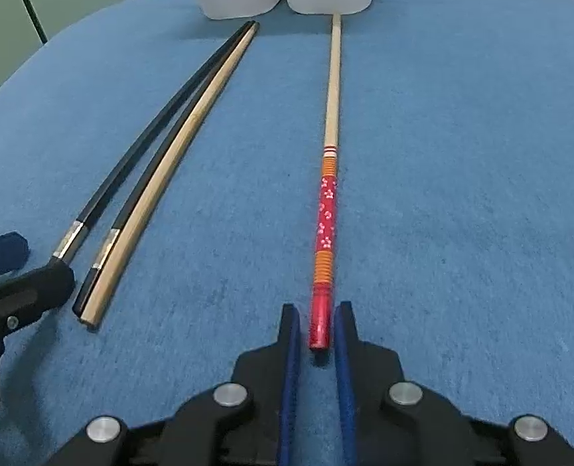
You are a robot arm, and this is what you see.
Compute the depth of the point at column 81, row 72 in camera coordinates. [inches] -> 11.7in.
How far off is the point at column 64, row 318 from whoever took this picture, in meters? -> 0.147m.
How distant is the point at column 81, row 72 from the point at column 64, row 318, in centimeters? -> 24.2cm.
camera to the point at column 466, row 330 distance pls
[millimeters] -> 116mm.
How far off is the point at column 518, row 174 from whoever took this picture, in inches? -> 5.9in.
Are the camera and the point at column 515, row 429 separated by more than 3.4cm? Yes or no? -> Yes.
